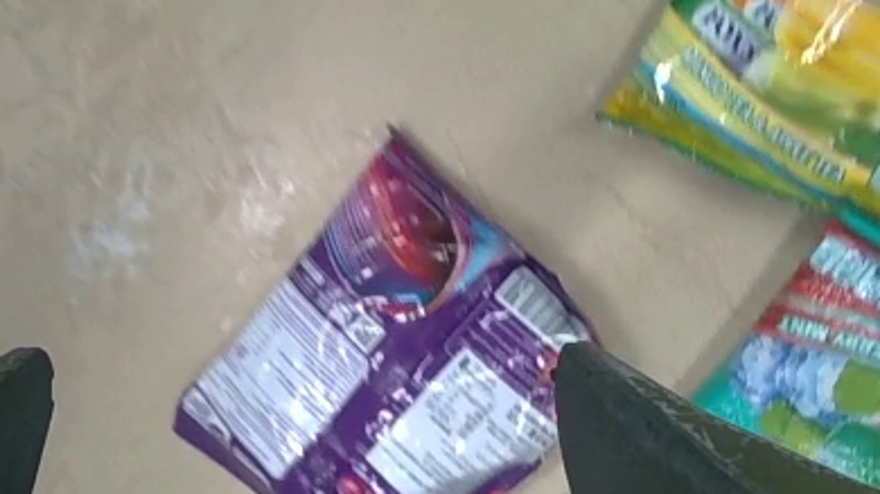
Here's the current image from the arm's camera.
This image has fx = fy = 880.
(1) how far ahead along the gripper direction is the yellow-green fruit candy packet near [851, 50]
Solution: 0.158 m
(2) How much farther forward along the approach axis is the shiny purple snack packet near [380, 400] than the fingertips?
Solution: 0.094 m
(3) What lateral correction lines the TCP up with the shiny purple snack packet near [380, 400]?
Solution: right: 0.021 m
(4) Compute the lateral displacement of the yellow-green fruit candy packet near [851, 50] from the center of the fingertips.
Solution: right: 0.180 m
